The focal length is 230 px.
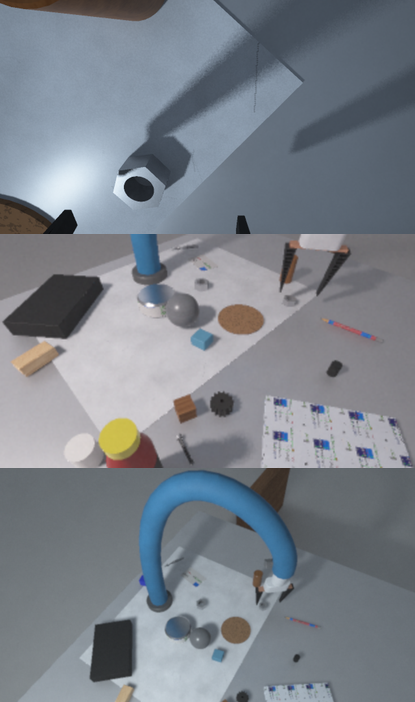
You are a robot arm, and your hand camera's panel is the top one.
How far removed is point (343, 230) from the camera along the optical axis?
0.142 m

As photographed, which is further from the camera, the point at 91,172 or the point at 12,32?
the point at 91,172

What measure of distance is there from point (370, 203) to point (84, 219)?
177 mm

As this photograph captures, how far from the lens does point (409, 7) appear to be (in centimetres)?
9.8

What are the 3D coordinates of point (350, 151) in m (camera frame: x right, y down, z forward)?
(0.077, 0.019, 0.124)

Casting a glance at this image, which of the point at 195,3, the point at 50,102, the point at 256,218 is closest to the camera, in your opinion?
the point at 195,3

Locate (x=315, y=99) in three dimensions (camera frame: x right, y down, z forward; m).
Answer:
(0.054, -0.009, 0.115)

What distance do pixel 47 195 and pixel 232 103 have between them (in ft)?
0.426

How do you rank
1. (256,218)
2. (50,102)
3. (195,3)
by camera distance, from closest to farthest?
(195,3)
(50,102)
(256,218)

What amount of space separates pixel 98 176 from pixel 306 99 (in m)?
0.125

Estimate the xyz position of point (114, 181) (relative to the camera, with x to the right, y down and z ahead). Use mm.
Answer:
(-56, 38, 138)

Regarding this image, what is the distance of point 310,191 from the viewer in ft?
0.439

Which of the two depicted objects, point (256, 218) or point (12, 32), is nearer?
point (12, 32)

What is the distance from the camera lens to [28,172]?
140mm

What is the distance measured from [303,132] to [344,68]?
0.036m

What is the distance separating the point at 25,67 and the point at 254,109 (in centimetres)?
11.8

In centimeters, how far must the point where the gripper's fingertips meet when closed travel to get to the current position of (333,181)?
10.0

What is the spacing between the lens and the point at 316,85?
4.42 inches

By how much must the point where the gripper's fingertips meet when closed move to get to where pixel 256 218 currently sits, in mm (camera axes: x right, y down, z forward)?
(55, 15, 37)

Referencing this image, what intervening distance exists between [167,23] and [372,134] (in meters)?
0.117

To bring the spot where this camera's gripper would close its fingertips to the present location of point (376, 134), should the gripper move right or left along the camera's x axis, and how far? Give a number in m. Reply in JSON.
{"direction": "right", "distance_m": 0.112}

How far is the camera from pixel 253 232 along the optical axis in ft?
0.483

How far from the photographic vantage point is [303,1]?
100 mm

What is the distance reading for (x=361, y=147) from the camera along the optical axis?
0.402 ft

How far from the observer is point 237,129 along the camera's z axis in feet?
0.399
